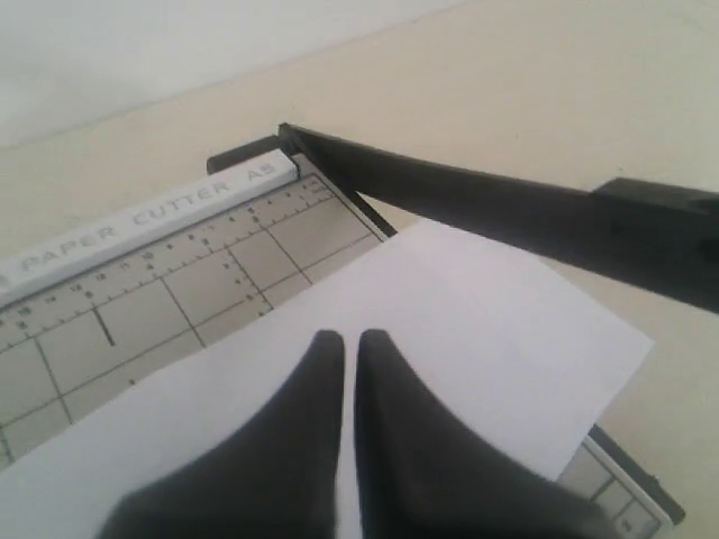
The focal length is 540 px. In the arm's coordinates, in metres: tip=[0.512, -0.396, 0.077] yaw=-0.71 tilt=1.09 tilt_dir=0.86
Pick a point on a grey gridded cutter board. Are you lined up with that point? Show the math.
Grey gridded cutter board: at (83, 339)
Going straight down, the gripper lands at: (340, 484)
Error right in the image ~ -0.099 m
Error up in the image ~ 0.052 m
Image right, in the arm's axes = (cos(yaw), sin(yaw)) = (cos(-0.71), sin(-0.71)) = (0.758, -0.652)
Image up, in the arm's axes = (-sin(yaw), cos(yaw)) = (0.652, 0.758)
Move = error right * image right + error up * image up = -0.099 * (0.758, -0.652) + 0.052 * (0.652, 0.758) = (-0.041, 0.104) m
Target = tip + move = (0.512, -0.396) + (-0.041, 0.104) = (0.471, -0.292) m
Distance to move = sqrt((-0.041)**2 + 0.104**2) = 0.112 m
Lined up (within 0.02 m)? 0.112 >= 0.02, so no
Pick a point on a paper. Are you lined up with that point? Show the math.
Paper: at (515, 348)
Going straight down, the gripper lands at: (340, 484)
Error right in the image ~ 0.067 m
Error up in the image ~ 0.052 m
Image right, in the arm's axes = (cos(yaw), sin(yaw)) = (cos(-0.71), sin(-0.71)) = (0.758, -0.652)
Image up, in the arm's axes = (-sin(yaw), cos(yaw)) = (0.652, 0.758)
Move = error right * image right + error up * image up = 0.067 * (0.758, -0.652) + 0.052 * (0.652, 0.758) = (0.085, -0.004) m
Target = tip + move = (0.512, -0.396) + (0.085, -0.004) = (0.597, -0.400) m
Distance to move = sqrt(0.085**2 + (-0.004)**2) = 0.085 m
Lined up (within 0.02 m)? 0.085 >= 0.02, so no
